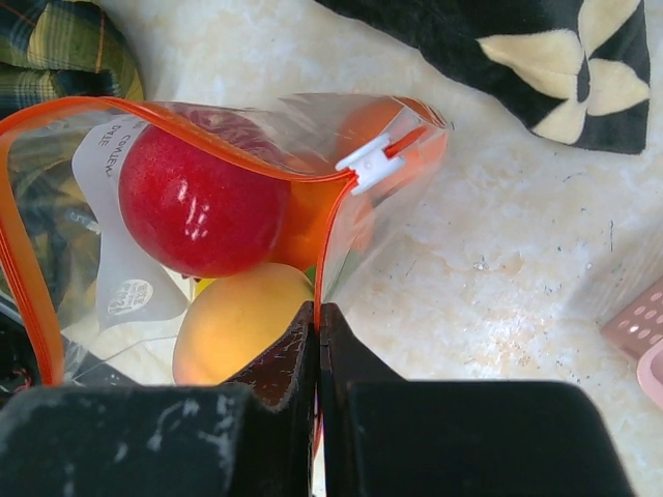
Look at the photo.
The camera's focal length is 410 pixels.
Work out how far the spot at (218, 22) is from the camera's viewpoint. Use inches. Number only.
15.0

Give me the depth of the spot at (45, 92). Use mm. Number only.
331

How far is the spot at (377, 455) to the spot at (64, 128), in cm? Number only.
16.2

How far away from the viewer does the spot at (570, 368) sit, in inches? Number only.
13.0

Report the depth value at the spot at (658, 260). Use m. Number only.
0.311

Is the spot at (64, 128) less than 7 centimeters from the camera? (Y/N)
N

